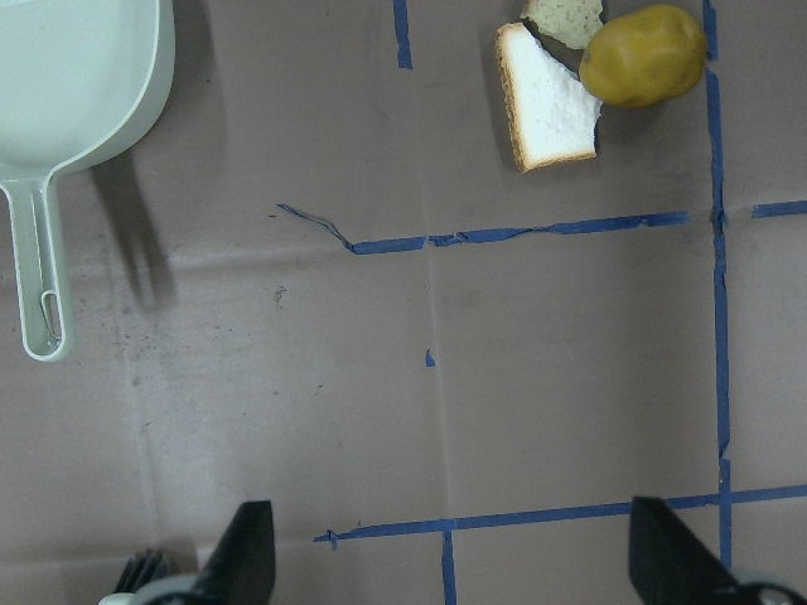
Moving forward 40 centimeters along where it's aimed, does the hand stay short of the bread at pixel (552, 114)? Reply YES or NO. NO
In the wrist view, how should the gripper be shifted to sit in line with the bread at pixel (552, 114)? Right: 9.8 centimeters, up: 16.7 centimeters
